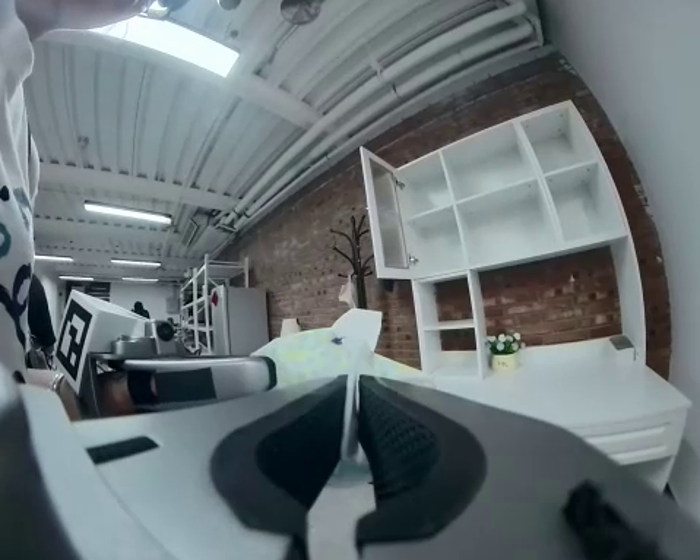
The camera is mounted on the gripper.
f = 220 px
Prompt: the depth at the surface at [233, 167]? Answer in a sentence.
Response: That's 236 cm.

Prompt: What's the camera depth reading for the surface at [423, 445]? Tell me briefly.
Response: 6 cm or so.

Prompt: Distance of the surface at [471, 113] relative to the surface at [233, 167]? Tell me briefly.
Response: ~259 cm

Prompt: Would the surface at [290, 249] be farther from the viewpoint than the surface at [471, 113]? (yes/no)
Response: yes

Prompt: camera to the surface at [218, 189] distance pls
Tell me briefly.
Response: Approximately 276 cm.

